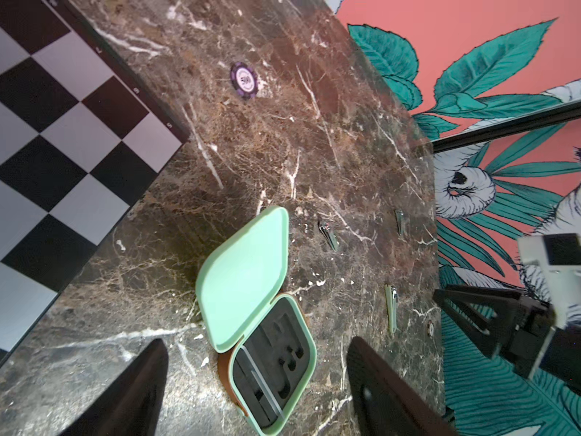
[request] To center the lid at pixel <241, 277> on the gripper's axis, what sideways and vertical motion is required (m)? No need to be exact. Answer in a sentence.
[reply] Aligning the claw with the lid at pixel <241, 277> in the gripper's frame takes 0.01 m left and 0.05 m down.
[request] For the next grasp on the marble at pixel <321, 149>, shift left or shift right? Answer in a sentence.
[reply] Horizontally, the marble at pixel <321, 149> is offset from the gripper to the right.
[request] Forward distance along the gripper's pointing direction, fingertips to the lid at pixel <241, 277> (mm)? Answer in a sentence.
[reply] Along the gripper's pointing direction, the lid at pixel <241, 277> lies ahead of the fingertips by 94 mm.
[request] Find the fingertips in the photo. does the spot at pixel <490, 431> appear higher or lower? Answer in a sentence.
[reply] The spot at pixel <490, 431> is lower in the photo.
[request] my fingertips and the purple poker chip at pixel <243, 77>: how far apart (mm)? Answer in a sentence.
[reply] Measured at the fingertips, my distance to the purple poker chip at pixel <243, 77> is 279 mm.
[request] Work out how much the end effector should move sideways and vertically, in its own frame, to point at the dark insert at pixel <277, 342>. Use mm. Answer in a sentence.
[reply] To center the dark insert at pixel <277, 342> on the tool axis, the gripper moves 24 mm right and 154 mm down.
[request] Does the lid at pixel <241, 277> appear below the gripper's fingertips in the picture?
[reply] No.
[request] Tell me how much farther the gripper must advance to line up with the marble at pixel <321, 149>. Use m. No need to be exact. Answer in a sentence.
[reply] The approach depth from the fingertips to the marble at pixel <321, 149> is about 0.32 m.
